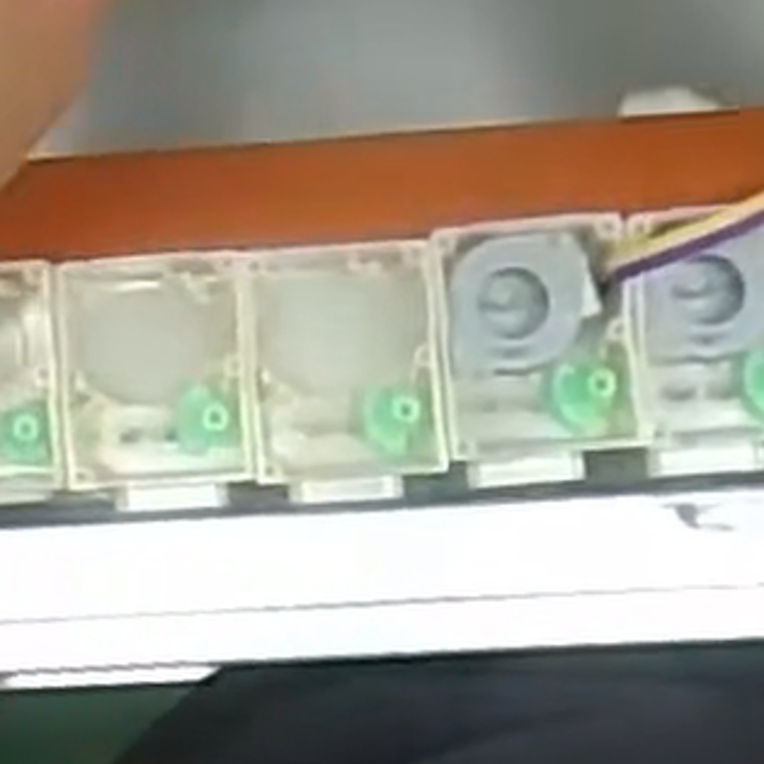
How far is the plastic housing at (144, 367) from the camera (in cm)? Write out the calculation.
Edge pixels: (155, 256), (155, 510)
Real size ≈ 4.9 cm
Apparent size = 510 - 256 = 254 px
Focal length ≈ 1810 px
Depth = focal length * real size / apparent size = 1810 * 4.9 / 254 = 34.9 cm
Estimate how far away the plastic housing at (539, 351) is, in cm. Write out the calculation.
Edge pixels: (522, 223), (550, 482)
Real size ≈ 4.9 cm
Apparent size = sqrt((550 - 522)^2 + (482 - 223)^2) = 261 px
Depth = focal length * real size / apparent size = 1810 * 4.9 / 261 = 34.0 cm
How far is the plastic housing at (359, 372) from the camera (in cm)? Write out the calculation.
Edge pixels: (347, 247), (347, 500)
Real size ≈ 4.9 cm
Apparent size = 500 - 247 = 253 px
Depth = focal length * real size / apparent size = 1810 * 4.9 / 253 = 35.1 cm
